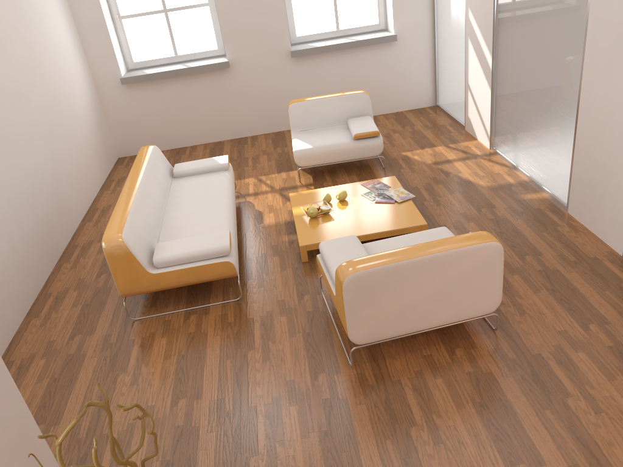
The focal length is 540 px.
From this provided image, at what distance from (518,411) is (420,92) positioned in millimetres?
5266

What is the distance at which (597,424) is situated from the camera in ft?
8.37

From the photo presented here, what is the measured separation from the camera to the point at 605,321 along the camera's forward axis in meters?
3.16

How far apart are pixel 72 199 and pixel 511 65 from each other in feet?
14.3

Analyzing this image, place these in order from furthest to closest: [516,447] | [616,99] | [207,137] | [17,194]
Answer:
[207,137], [17,194], [616,99], [516,447]

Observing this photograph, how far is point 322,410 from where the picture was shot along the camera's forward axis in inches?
112

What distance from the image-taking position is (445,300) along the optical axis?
2974 mm

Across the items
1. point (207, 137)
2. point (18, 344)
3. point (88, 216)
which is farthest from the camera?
point (207, 137)

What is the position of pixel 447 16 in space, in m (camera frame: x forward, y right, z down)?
(6.29, 1.58, -2.53)

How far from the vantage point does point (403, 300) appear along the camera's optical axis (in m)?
2.92

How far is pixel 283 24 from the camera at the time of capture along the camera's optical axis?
21.5 ft

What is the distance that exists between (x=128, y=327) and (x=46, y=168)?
6.54ft

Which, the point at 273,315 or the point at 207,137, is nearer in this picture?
the point at 273,315

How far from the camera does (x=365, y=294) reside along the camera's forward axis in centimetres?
284

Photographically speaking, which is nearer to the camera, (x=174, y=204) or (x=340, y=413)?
(x=340, y=413)

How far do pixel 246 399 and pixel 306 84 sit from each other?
192 inches

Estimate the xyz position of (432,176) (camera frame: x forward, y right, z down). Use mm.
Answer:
(5262, 1184, -555)

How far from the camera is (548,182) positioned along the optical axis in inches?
181

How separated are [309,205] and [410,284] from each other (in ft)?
6.19

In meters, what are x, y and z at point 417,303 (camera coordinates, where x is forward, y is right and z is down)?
(2.94, 0.58, 0.38)

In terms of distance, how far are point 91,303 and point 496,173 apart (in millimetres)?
3741

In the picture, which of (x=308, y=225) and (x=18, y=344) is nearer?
(x=18, y=344)

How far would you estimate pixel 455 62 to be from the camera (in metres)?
6.27
